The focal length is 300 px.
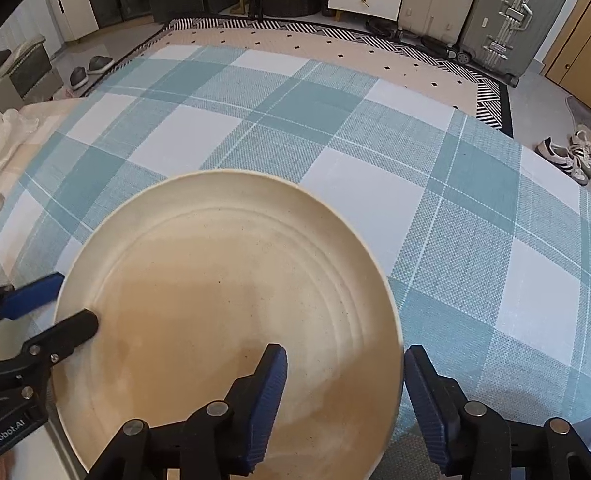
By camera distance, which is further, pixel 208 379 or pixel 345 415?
pixel 208 379

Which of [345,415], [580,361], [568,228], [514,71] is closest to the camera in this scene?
[345,415]

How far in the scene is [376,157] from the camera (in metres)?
0.22

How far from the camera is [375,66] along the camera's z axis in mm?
1159

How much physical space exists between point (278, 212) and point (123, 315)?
4.35 inches

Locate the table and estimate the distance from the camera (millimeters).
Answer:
(475, 216), 191 millimeters

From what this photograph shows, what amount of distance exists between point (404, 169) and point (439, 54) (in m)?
1.56

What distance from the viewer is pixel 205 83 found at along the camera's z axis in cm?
28.0

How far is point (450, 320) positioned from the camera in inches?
6.21

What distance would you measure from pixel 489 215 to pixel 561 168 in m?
1.22

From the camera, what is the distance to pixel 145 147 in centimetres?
24.0

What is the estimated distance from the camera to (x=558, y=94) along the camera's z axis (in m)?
1.23

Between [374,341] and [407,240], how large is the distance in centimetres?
8.5

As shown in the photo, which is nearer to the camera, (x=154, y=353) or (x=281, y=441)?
(x=281, y=441)

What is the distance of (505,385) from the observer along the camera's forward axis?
0.14 metres

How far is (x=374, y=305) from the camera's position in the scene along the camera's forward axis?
0.13 metres

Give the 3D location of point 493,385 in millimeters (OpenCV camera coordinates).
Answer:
(120, 88, 136)

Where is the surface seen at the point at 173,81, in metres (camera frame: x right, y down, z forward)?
(-0.148, -0.186, 0.290)
